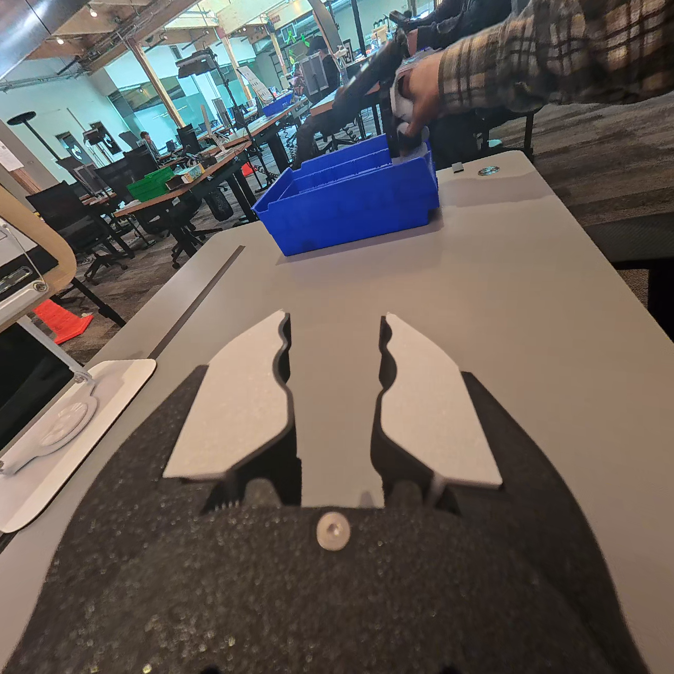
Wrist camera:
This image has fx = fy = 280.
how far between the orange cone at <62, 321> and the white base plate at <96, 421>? The straight-line distance between the orange cone at <62, 321> and the white base plate at <96, 421> is 3199 mm.
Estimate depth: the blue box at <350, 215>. In this image, the depth of the blue box at <350, 215> is roughly 456 mm.
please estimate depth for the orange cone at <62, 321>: The distance from the camera to the orange cone at <62, 321> comes out to 2636 mm.
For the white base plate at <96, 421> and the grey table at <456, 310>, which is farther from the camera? Given the white base plate at <96, 421> and the grey table at <456, 310>, the farther one from the lens is the white base plate.
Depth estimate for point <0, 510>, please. From where the picture was taken, point <0, 510> is about 312 mm away.
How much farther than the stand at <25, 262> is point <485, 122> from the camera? The additional distance from the camera to point <485, 122>, beyond the stand at <25, 262>, is 1380 mm.
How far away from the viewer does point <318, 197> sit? From the lens, point <318, 197> is about 439 mm away.
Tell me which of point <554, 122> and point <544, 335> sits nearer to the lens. Measured from the camera, the closer of point <554, 122> and point <544, 335> is point <544, 335>.
